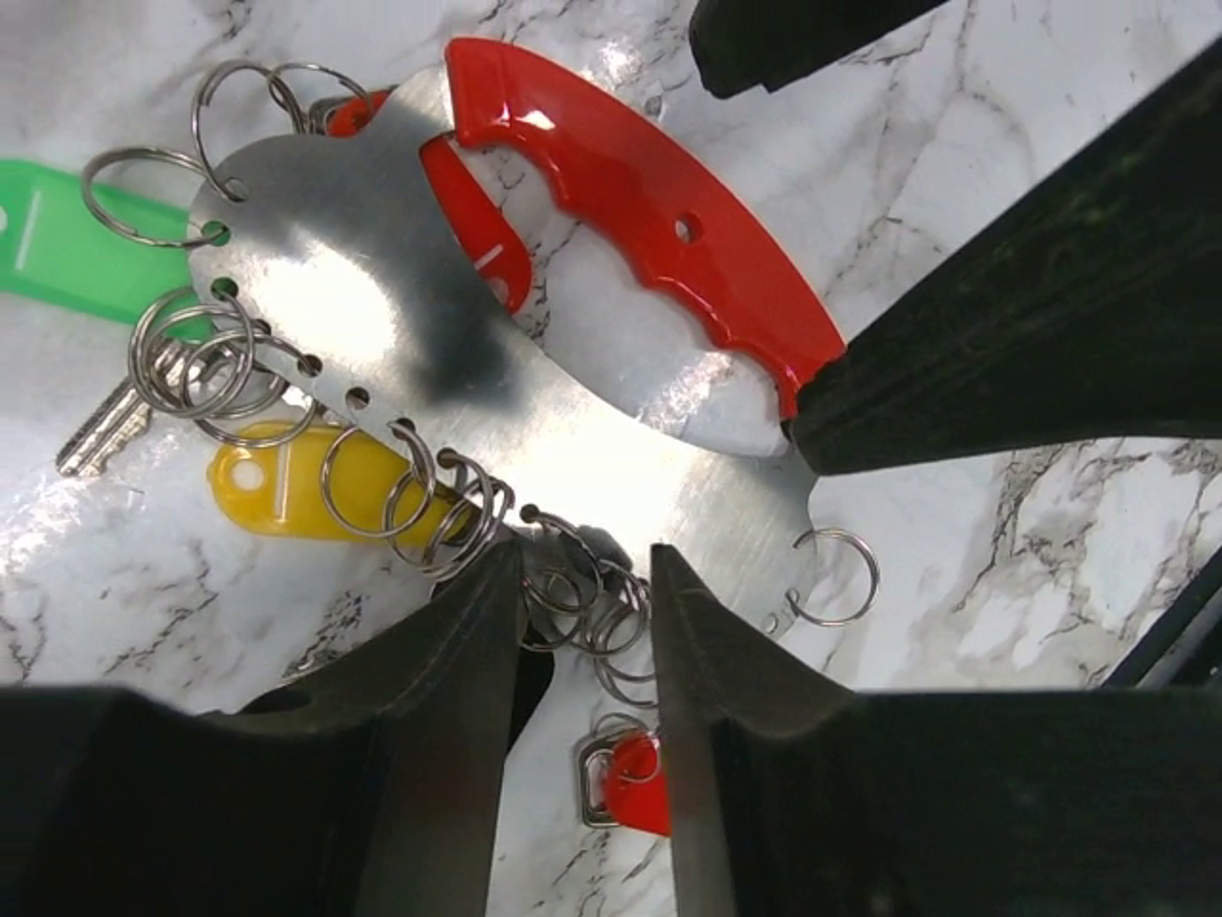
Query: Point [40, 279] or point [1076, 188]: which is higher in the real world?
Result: Of point [40, 279] and point [1076, 188], point [1076, 188] is higher.
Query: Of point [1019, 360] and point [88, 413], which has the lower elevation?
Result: The one that's lower is point [88, 413].
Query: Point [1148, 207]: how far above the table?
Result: Point [1148, 207] is 5.0 inches above the table.
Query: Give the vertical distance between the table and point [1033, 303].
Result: Relative to the table, the height of point [1033, 303] is 4.7 inches.
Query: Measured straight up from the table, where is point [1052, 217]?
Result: Point [1052, 217] is 4.8 inches above the table.
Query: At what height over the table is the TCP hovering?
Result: The tool tip's height over the table is 0.7 inches.
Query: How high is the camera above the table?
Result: The camera is 6.2 inches above the table.
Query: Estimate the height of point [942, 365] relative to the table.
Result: Point [942, 365] is 4.4 inches above the table.
